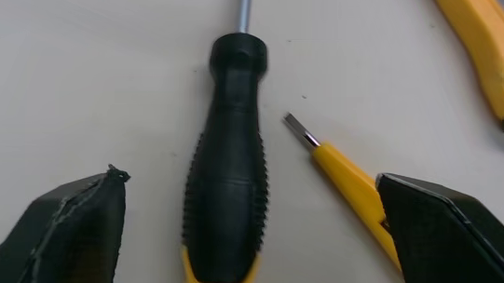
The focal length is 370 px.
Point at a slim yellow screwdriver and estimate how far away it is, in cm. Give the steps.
Position in the image: (355, 183)
Endpoints: (342, 193), (366, 174)
Size in the image = sqrt((366 - 342)^2 + (193 - 174)^2) = 31 px
Real size: about 1.0 cm
Depth = focal length * real size / size in the image = 370 * 1.0 / 31 = 11.9 cm
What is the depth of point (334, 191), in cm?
12.5
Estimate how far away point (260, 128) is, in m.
0.13
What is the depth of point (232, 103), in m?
0.12
